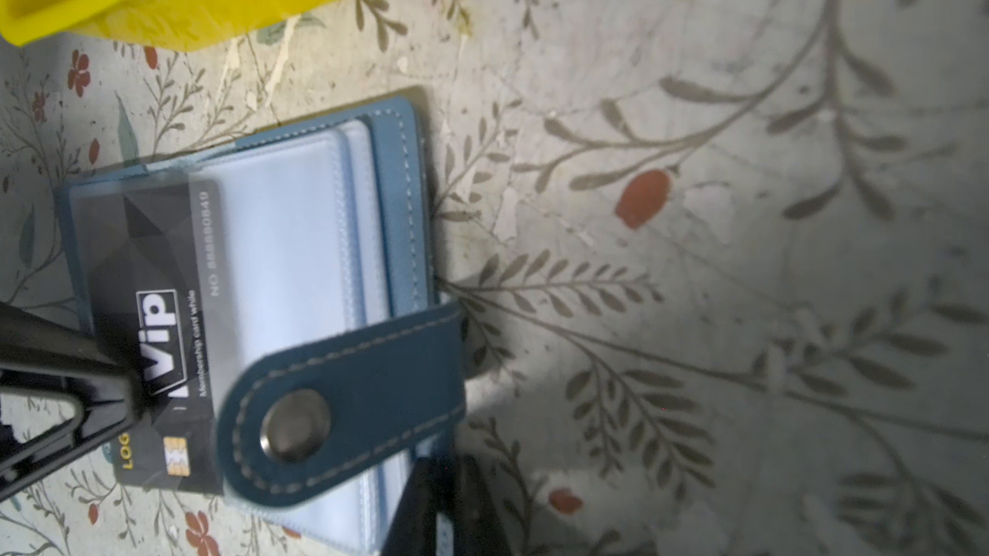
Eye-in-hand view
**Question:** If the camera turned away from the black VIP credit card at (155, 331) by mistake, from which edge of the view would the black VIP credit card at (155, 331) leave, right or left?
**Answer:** left

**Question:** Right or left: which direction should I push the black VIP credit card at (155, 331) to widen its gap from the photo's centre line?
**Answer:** left

